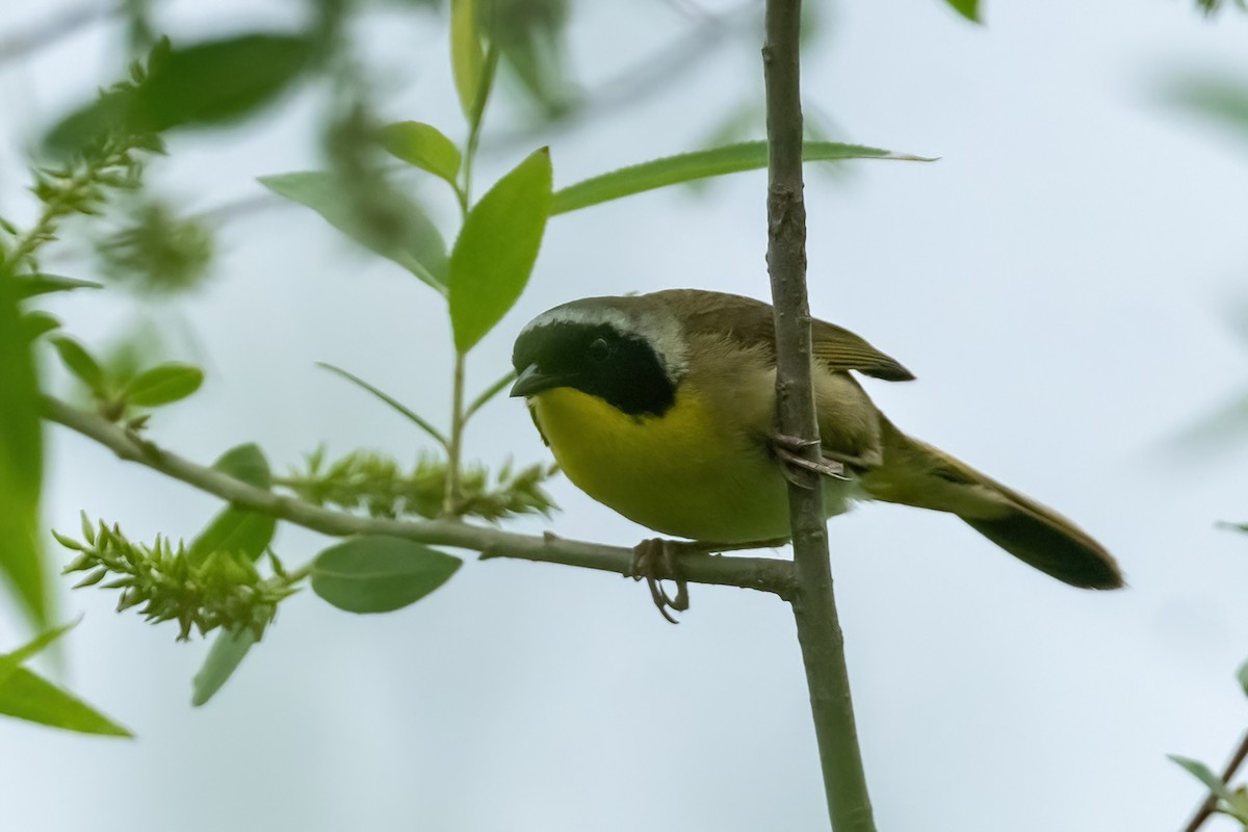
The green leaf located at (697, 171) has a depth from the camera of 32.3 centimeters.
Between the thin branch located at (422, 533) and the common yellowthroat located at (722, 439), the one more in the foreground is the thin branch.
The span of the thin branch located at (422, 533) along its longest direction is 12.2 centimeters.
